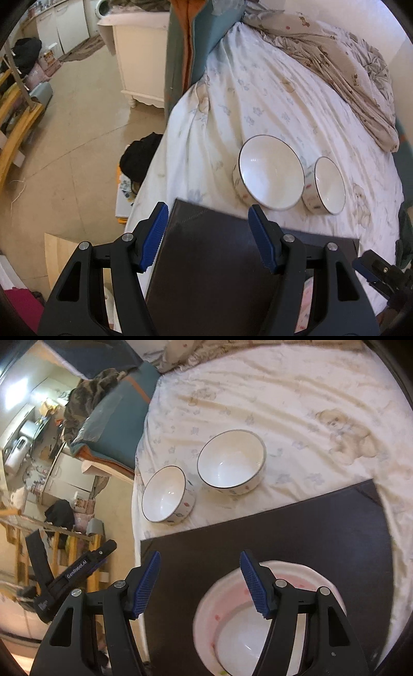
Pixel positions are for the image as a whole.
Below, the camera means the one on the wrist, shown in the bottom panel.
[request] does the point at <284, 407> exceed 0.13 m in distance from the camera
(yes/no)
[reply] yes
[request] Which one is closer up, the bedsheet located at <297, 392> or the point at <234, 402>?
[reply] the bedsheet located at <297, 392>
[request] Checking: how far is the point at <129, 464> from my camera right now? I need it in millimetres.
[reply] 441 mm
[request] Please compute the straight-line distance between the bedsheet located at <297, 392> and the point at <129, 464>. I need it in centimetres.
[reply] 50.0 cm
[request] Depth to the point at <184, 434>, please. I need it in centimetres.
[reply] 37.5 cm
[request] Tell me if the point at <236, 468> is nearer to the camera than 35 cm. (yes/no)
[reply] yes
